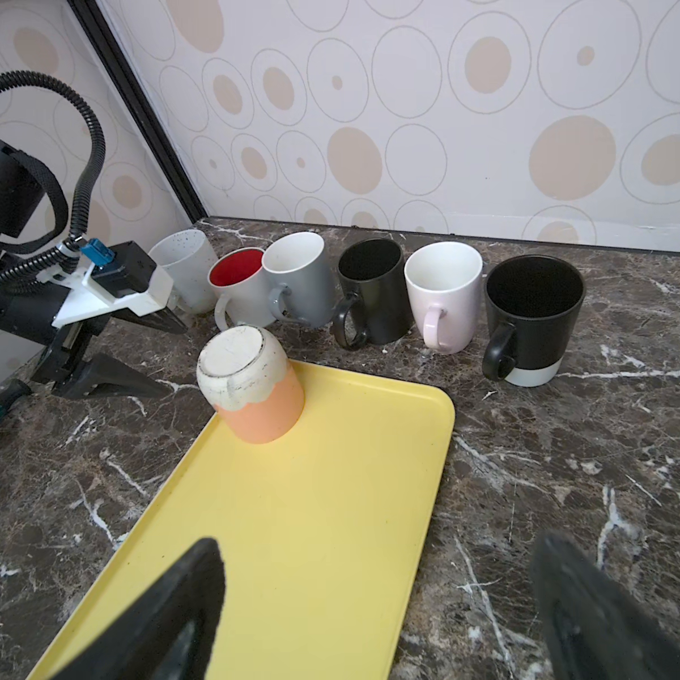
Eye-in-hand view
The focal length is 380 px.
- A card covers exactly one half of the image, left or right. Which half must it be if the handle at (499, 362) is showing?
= left
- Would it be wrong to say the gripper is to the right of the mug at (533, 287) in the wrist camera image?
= yes
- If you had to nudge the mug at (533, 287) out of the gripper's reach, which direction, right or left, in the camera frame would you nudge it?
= right
